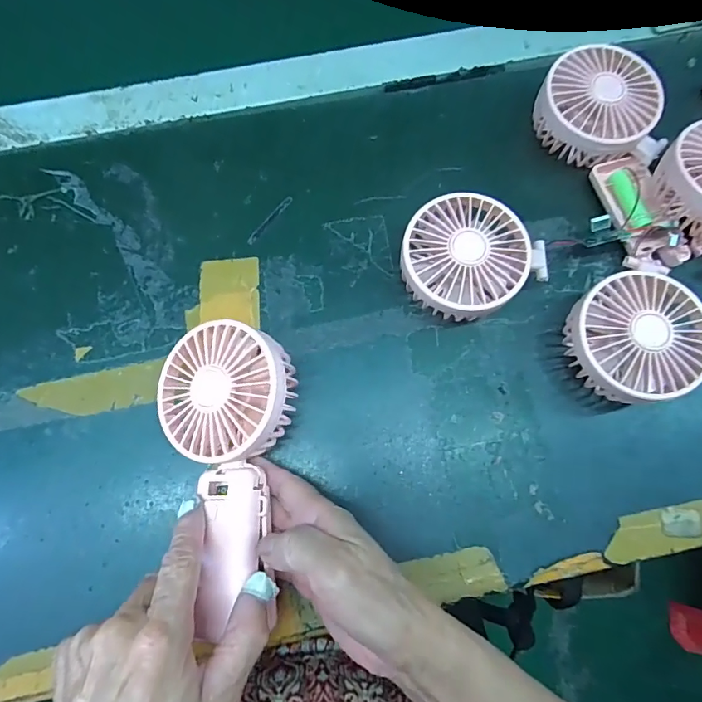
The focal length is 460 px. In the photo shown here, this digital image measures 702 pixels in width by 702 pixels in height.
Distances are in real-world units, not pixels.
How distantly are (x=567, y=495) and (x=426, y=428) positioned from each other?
0.344 feet

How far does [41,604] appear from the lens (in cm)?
30.1

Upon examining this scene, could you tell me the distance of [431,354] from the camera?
1.124ft

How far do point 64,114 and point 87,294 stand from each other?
0.16 metres

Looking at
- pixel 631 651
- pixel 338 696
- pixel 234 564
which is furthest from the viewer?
pixel 631 651

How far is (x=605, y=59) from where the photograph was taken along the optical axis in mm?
355

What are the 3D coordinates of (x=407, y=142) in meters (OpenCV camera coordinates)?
(0.047, -0.174, 0.388)

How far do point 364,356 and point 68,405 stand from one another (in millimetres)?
213

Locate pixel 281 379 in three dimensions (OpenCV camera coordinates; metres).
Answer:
(-0.041, 0.017, 0.275)

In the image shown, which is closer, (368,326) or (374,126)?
(368,326)

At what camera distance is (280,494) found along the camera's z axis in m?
0.28

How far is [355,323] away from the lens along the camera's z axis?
0.35m

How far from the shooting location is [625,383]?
0.967 feet

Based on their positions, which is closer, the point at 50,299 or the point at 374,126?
the point at 50,299

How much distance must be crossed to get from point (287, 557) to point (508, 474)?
167 millimetres

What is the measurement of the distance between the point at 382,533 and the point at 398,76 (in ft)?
1.20

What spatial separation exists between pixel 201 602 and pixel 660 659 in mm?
1188

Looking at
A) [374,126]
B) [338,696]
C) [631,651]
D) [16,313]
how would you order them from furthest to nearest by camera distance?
[631,651], [374,126], [16,313], [338,696]

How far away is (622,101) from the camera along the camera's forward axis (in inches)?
13.62

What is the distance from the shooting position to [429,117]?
1.292ft

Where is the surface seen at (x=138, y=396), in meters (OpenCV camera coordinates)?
(-0.153, 0.032, 0.334)

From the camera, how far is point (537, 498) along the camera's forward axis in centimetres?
31.7

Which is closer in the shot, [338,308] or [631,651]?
[338,308]
